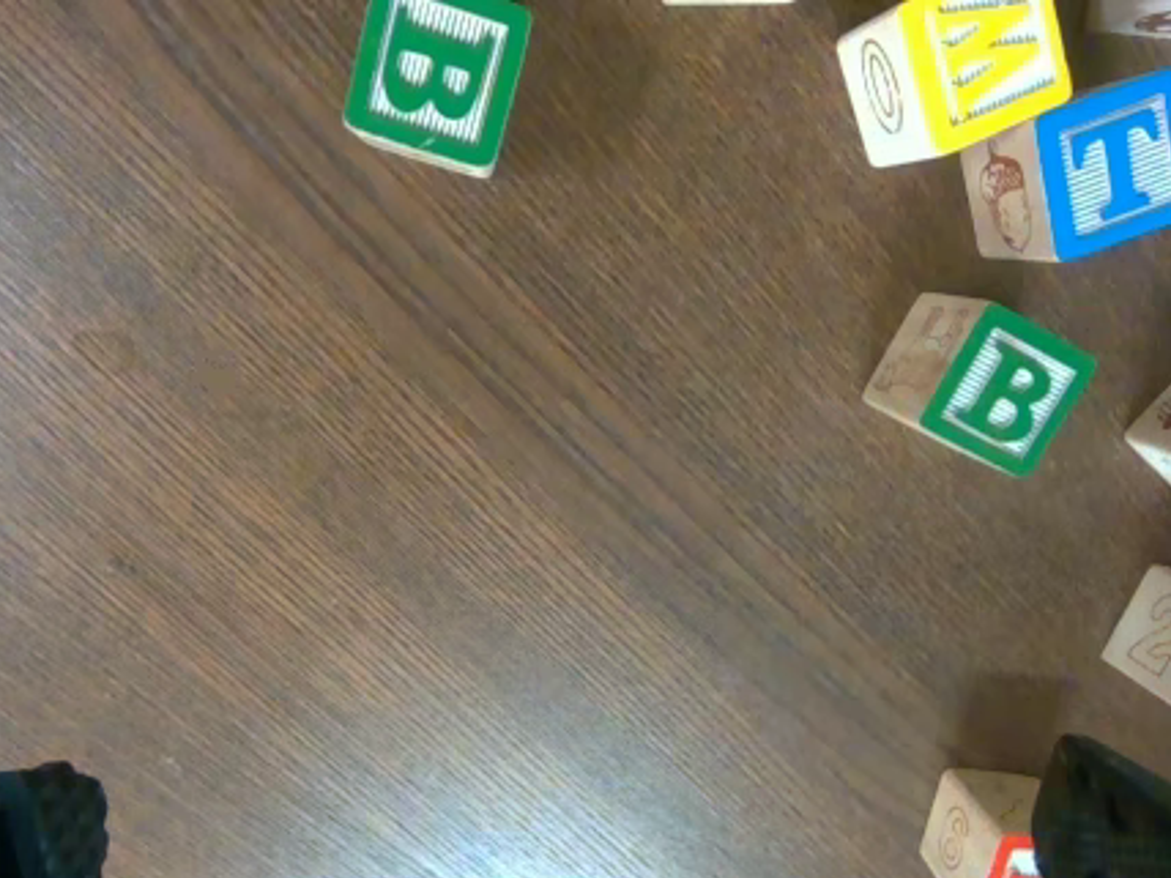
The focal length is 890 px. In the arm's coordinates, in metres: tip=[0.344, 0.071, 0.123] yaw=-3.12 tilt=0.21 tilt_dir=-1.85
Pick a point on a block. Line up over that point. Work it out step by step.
Block: pixel (441, 50)
Where the gripper would land: (506, 495)
Offset right in the image: about -0.013 m
Offset up in the image: about 0.095 m
Image right, in the arm's axes = (cos(yaw), sin(yaw)) = (cos(-3.12), sin(-3.12)) = (-1.000, -0.022)
Image up, in the arm's axes = (-sin(yaw), cos(yaw)) = (0.022, -1.000)
Move = offset right * image right + offset up * image up = -0.013 * (-1.000, -0.022) + 0.095 * (0.022, -1.000) = (0.015, -0.095) m
Goal = tip + move = (0.344, 0.071) + (0.015, -0.095) = (0.359, -0.024) m
Distance to move = sqrt(0.015^2 + (-0.095)^2) = 0.096 m
Lined up before the move (within 0.02 m)? 0.096 >= 0.02, so no
